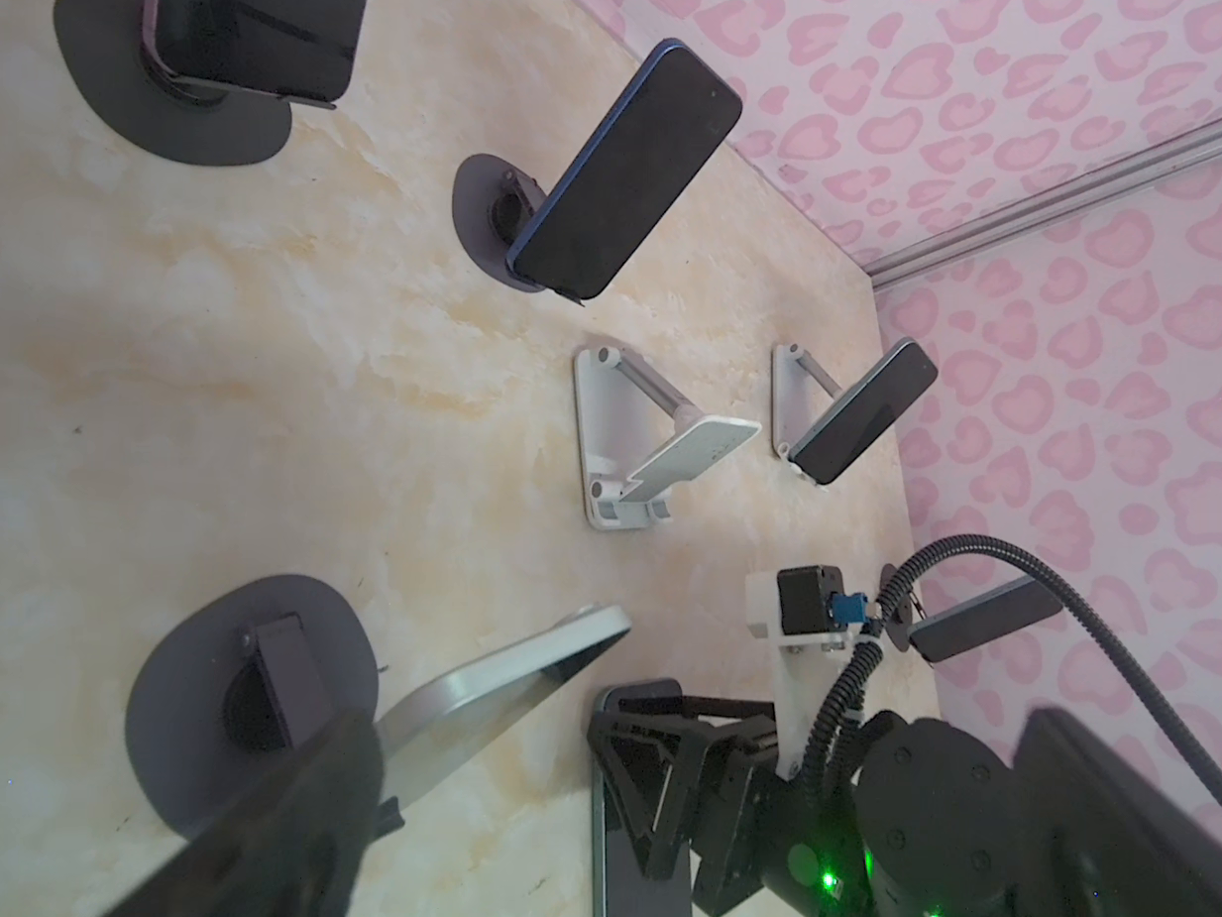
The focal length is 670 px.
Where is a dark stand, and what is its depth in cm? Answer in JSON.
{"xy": [196, 124], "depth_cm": 29.1}
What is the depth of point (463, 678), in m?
0.148
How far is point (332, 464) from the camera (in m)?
0.300
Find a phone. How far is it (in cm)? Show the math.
Pixel: (672, 115)
Opposite edges: (548, 287), (708, 67)
Apparent span = √((708 − 548)² + (287 − 67)²) = 272 px
Actual span ≈ 14.5 cm
Distance from the camera = focal length × actual span / apparent span = 670 × 14.5 / 272 = 35.7 cm
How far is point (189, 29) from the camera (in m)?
0.235
